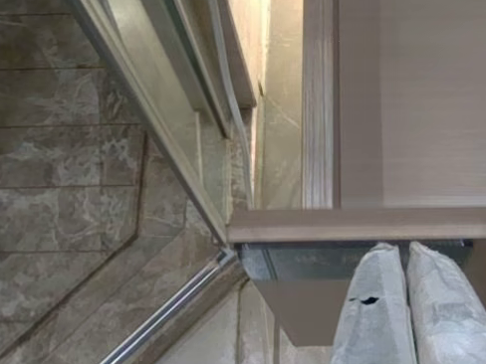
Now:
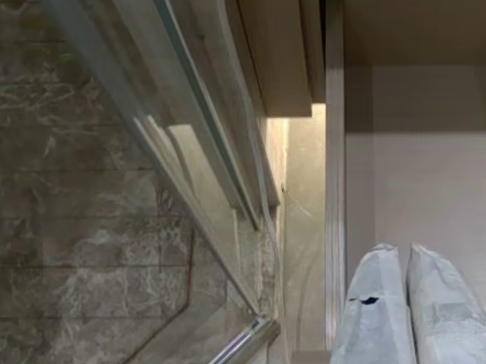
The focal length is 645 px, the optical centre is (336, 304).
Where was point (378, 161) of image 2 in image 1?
[386, 5]
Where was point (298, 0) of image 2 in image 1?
out of view
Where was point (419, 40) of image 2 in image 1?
out of view
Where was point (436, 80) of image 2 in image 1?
out of view
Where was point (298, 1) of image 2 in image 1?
out of view
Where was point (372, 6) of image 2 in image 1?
out of view
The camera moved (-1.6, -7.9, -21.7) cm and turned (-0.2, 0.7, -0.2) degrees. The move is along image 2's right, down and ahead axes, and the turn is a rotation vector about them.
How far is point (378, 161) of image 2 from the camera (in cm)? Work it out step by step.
In image 1: (386, 5)
Lens distortion: small
Corrected for the turn = (386, 5) rotated by (0.2, -0.7, 0.2) degrees = (379, 3)
Shift in y = 3 - 161 = -158 px
Pixels from centre = 3 - 304 = -301 px
Depth = (focal length * move down - pixels from centre * move ahead) / shift = (645 * (-7.9) - (-301) * (-21.7)) / (-158) = (-5095.5 - 6531.7) / (-158) = -11627.2 / (-158) = 73.6 cm
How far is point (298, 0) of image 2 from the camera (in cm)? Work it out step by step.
In image 1: out of view, so can't triangulate
Depth by eye: about 60.7 cm
